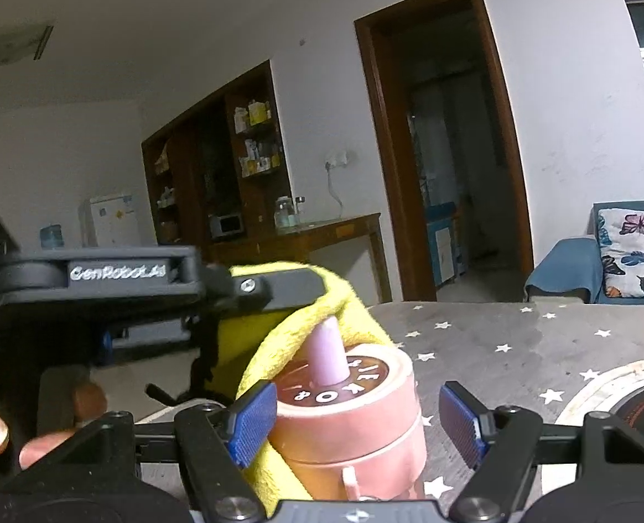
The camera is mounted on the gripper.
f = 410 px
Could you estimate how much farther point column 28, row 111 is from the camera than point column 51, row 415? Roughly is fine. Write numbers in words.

ten feet

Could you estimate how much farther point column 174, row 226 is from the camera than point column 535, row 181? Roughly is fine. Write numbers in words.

eight feet

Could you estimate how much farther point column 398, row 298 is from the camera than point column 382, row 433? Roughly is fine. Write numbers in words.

eight feet

